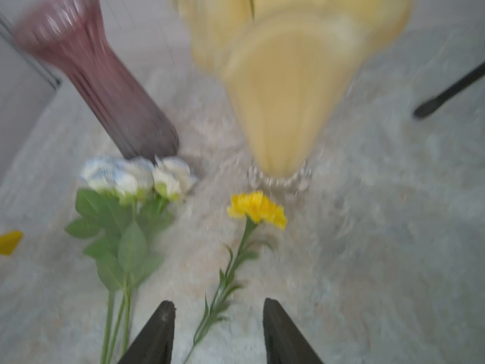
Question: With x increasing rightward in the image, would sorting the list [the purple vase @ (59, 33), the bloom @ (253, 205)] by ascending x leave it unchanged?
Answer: yes

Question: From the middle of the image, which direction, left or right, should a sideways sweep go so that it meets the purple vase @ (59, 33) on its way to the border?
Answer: left

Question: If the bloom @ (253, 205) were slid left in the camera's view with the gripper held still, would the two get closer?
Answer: yes

